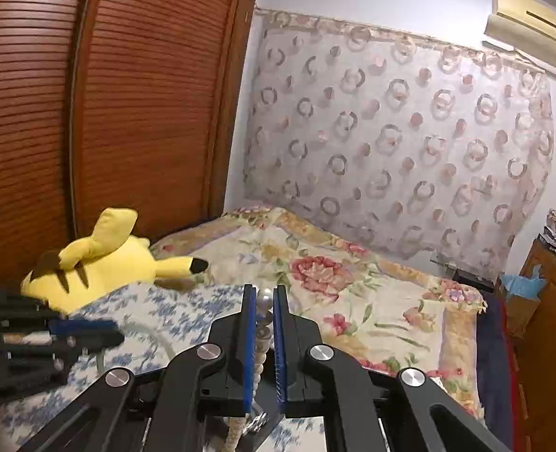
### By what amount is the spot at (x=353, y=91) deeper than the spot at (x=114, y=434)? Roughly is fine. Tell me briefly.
181 cm farther.

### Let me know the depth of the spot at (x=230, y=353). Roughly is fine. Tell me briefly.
8 cm from the camera.

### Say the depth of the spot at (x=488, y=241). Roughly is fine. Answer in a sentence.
I'd say 167 cm.

